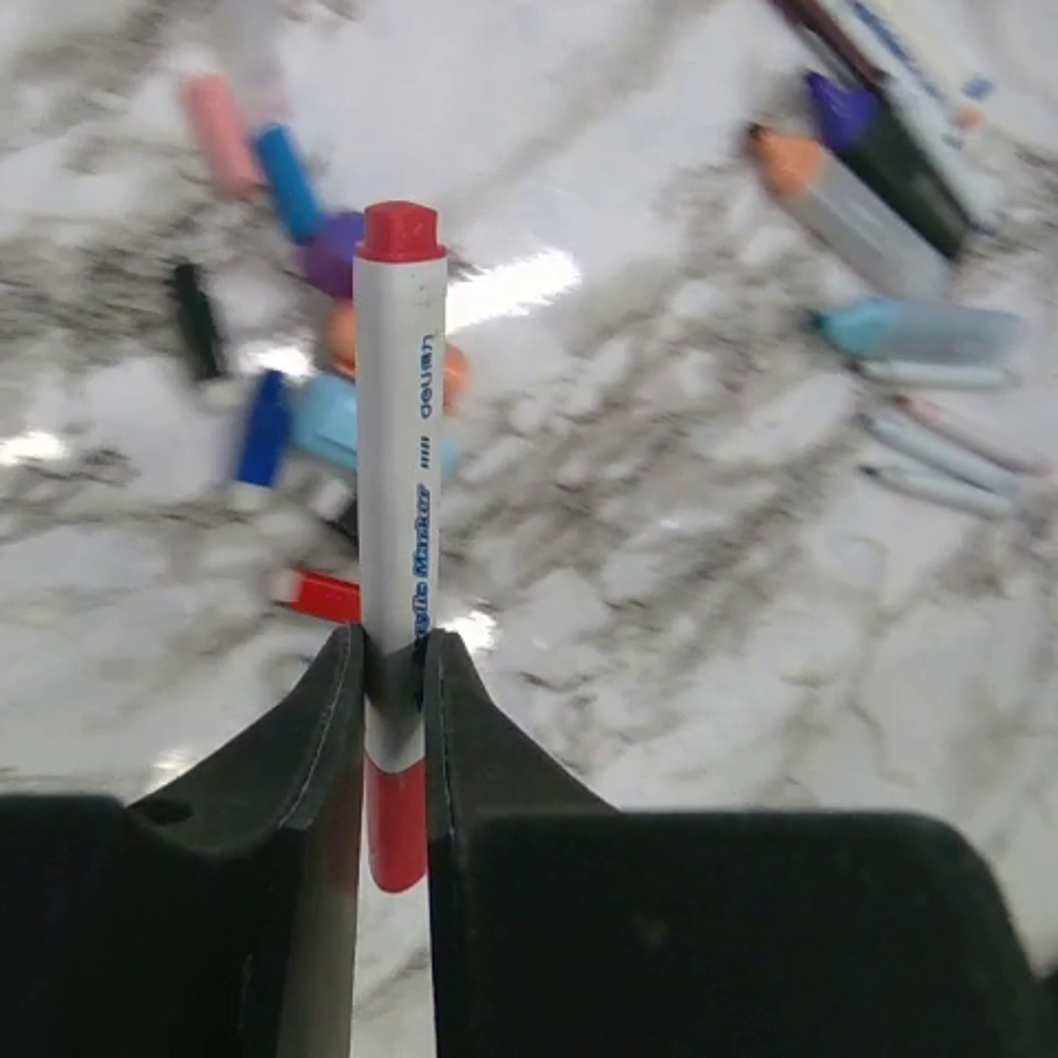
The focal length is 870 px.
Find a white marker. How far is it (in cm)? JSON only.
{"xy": [400, 265], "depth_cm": 11.0}
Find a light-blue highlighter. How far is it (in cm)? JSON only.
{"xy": [880, 329], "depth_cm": 31.3}
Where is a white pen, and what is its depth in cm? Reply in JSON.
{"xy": [889, 428], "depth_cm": 33.5}
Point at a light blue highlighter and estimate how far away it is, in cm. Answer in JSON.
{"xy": [327, 406], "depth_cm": 24.1}
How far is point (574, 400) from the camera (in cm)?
28.9
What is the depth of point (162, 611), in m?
0.24
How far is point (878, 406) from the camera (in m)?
0.34
